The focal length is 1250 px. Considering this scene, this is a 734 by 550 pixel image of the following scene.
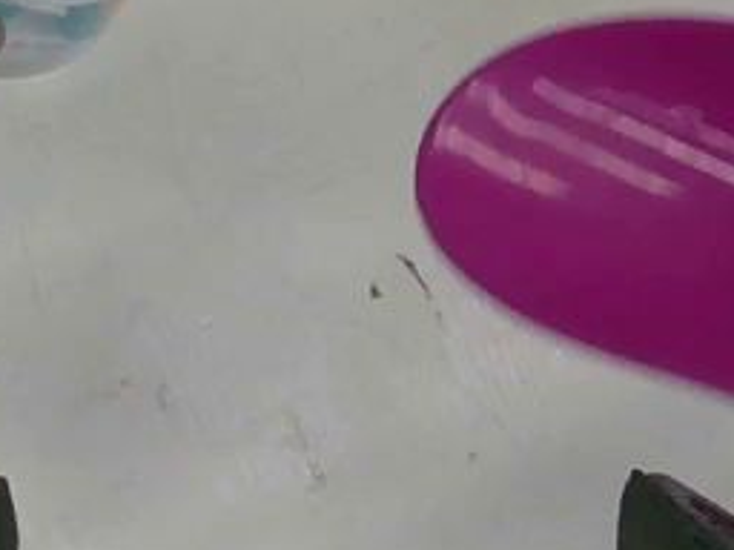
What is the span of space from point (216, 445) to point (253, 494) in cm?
1.8

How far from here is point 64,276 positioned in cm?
34.0

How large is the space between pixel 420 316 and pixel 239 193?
0.069m

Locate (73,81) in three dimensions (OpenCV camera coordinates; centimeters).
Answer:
(-8.4, -5.5, 35.5)

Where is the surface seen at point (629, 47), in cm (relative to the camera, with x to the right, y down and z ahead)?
(3.8, -3.3, 18.7)

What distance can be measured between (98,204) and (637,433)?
19.7 cm

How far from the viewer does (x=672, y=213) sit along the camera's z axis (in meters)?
0.185

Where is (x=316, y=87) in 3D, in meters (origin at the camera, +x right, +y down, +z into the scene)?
(-0.016, -0.058, 0.393)

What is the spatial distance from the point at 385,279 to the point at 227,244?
53 mm

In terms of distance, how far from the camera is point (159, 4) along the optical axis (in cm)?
37.4

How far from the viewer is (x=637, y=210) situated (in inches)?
7.30

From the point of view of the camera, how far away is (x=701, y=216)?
0.184m

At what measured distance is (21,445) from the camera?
0.323m

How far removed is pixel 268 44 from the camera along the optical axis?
389 millimetres

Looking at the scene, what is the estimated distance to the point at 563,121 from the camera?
0.186 meters

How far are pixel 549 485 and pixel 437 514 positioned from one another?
0.044m

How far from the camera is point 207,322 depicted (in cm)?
35.8
